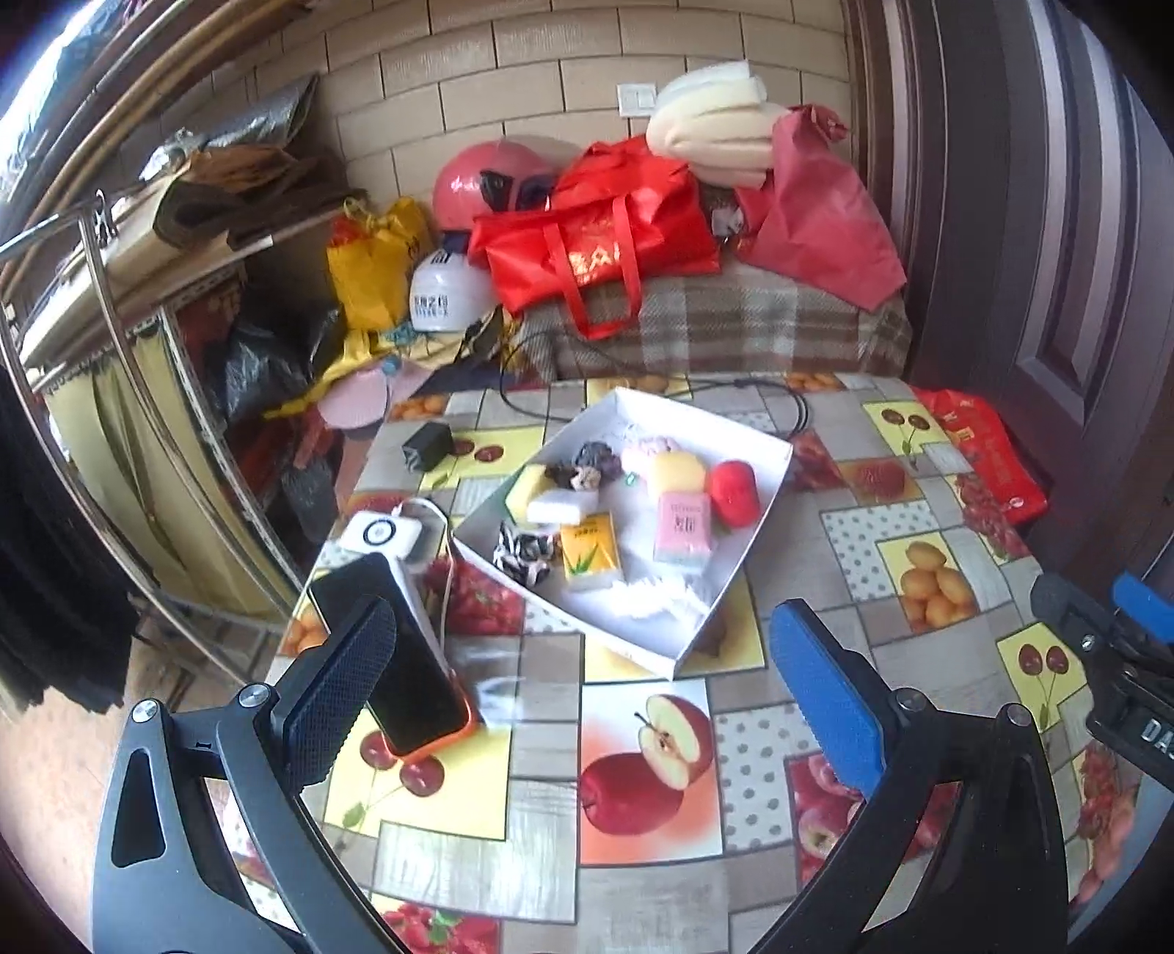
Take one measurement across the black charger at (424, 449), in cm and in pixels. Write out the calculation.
Real size ≈ 7.8 cm
Opposite edges: (405, 465), (450, 428)
Size in pixels = √((450 − 405)² + (465 − 428)²) = 58 px
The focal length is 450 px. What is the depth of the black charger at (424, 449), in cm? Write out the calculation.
Depth = focal length × real size / size in pixels = 450 × 7.8 / 58 = 60.5 cm
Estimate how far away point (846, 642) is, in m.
0.342
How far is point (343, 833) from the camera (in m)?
0.243
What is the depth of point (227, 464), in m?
0.829
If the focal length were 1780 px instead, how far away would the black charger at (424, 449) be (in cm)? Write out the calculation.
Depth = focal length × real size / size in pixels = 1780 × 7.8 / 58 = 239.4 cm
